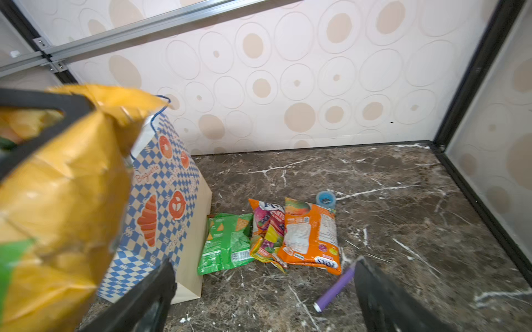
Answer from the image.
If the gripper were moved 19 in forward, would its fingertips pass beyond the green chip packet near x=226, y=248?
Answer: yes
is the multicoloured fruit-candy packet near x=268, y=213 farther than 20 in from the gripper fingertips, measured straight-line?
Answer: no
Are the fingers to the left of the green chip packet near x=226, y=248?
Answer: no
